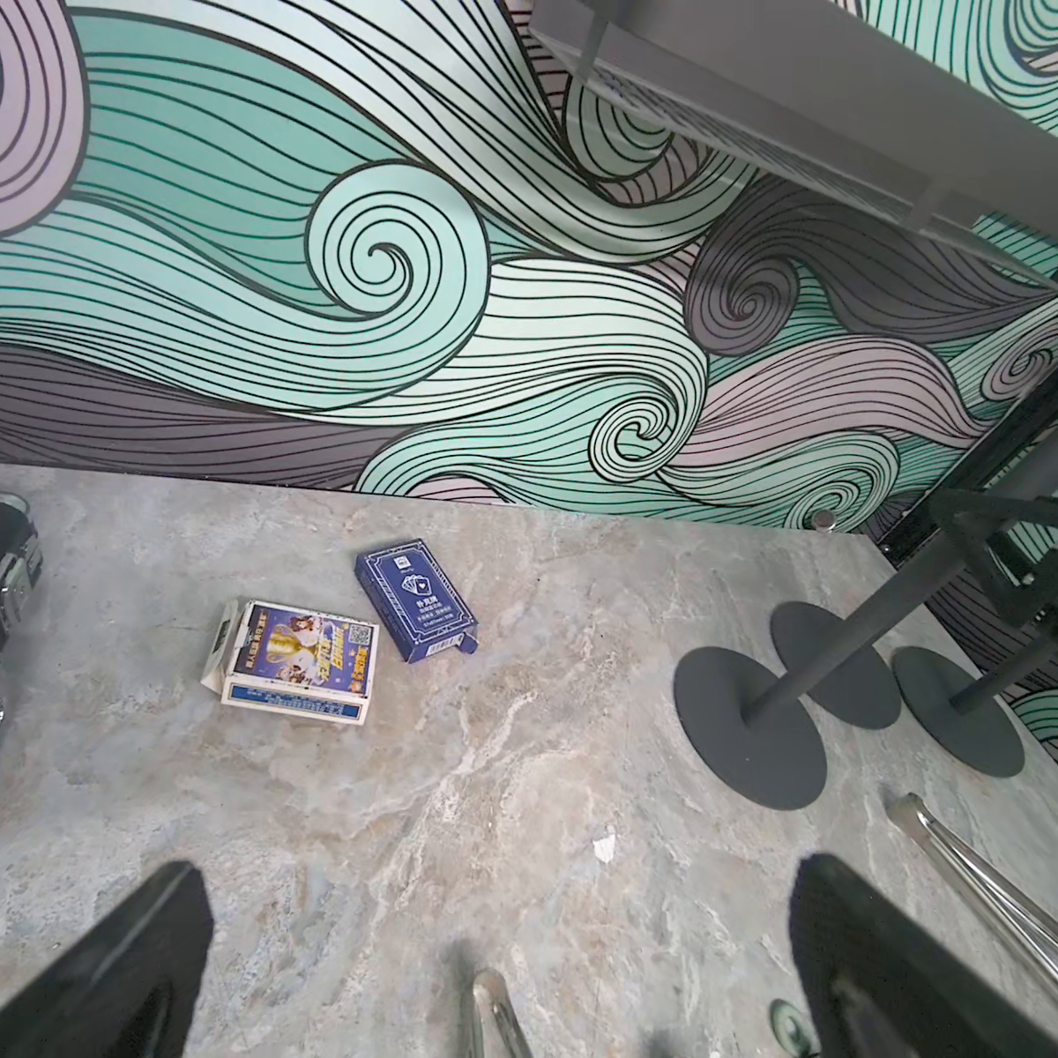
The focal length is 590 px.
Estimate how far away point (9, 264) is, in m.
0.39
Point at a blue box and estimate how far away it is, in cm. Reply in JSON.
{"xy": [424, 611], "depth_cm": 45.3}
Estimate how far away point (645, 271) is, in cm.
49.8
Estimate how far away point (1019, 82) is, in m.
0.45
